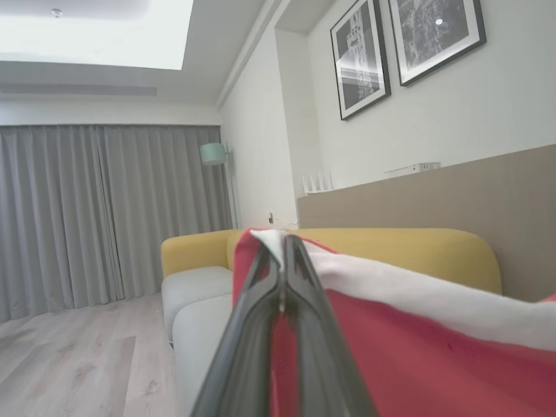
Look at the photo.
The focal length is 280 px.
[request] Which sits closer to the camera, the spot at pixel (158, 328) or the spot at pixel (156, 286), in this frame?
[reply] Pretty sure it's the spot at pixel (158, 328).
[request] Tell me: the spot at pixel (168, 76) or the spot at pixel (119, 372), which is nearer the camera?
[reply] It looks like the spot at pixel (119, 372) is nearer.
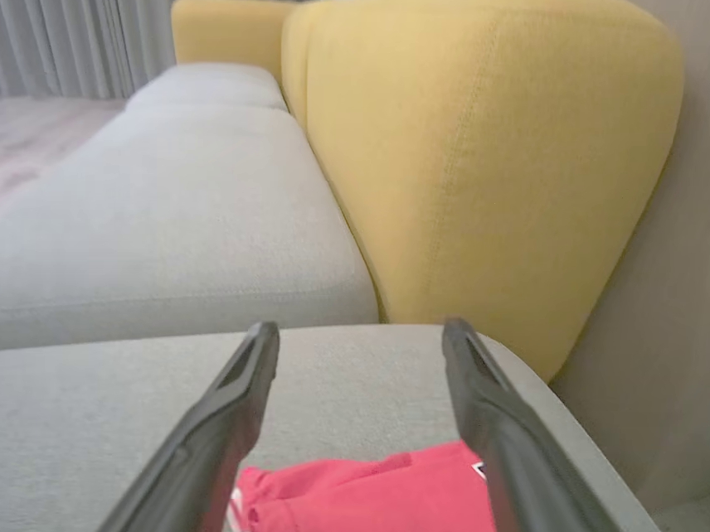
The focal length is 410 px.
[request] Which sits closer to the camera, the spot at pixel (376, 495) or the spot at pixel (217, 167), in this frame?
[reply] Pretty sure it's the spot at pixel (376, 495).
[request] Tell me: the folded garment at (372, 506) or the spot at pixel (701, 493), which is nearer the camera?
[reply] It looks like the folded garment at (372, 506) is nearer.
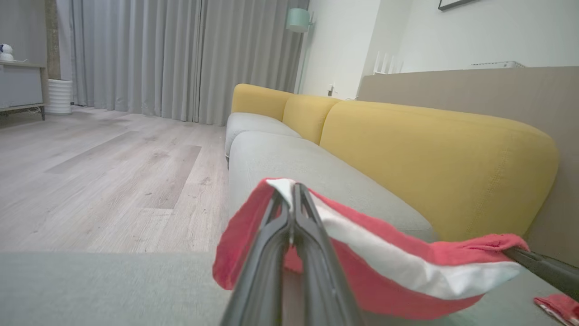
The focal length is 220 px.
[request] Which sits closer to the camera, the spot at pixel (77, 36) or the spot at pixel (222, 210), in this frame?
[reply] Pretty sure it's the spot at pixel (222, 210).
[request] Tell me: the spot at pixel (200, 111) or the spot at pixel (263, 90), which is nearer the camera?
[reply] It looks like the spot at pixel (263, 90) is nearer.
